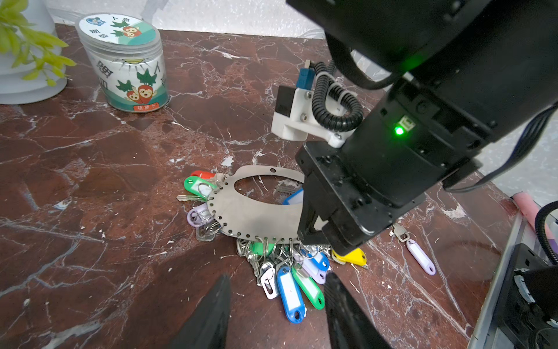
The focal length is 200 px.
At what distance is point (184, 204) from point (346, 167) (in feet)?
0.615

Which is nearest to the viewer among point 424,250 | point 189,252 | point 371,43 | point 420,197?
point 371,43

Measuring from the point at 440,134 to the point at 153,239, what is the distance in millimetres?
245

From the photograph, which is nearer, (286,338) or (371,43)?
(371,43)

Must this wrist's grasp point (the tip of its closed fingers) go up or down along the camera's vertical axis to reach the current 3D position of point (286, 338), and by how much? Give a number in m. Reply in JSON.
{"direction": "down", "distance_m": 0.095}

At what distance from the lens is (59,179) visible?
0.207m

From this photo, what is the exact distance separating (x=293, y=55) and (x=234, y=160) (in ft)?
1.364

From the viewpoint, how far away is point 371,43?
76 mm

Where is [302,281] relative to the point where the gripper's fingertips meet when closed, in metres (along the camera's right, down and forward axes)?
(0.027, 0.058, 0.117)

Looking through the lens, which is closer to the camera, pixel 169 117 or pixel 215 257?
pixel 215 257

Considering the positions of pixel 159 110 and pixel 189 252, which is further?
pixel 159 110

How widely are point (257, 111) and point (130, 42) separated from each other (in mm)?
194

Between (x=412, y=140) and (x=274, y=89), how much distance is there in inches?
14.55

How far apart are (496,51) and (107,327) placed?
0.928 ft

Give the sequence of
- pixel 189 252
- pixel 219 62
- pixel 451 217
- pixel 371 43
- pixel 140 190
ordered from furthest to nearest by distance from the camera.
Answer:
pixel 219 62 → pixel 451 217 → pixel 140 190 → pixel 189 252 → pixel 371 43

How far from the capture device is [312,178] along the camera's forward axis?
0.127 m

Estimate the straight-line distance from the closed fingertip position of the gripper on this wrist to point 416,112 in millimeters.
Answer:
106

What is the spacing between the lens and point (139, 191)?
22.4 centimetres

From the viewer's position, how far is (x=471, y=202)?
400mm

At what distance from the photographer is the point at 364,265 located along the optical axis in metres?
0.252

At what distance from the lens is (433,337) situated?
0.226 metres

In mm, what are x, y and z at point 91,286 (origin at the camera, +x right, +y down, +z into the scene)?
(-160, 90, 167)

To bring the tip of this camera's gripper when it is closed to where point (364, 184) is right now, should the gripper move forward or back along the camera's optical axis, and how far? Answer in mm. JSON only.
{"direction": "forward", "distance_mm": 30}

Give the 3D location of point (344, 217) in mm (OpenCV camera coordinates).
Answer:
(38, 23, 111)

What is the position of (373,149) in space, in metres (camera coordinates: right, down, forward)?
(0.057, -0.013, 0.117)

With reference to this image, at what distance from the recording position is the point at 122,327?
0.520 feet

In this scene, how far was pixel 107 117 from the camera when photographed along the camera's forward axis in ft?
0.875
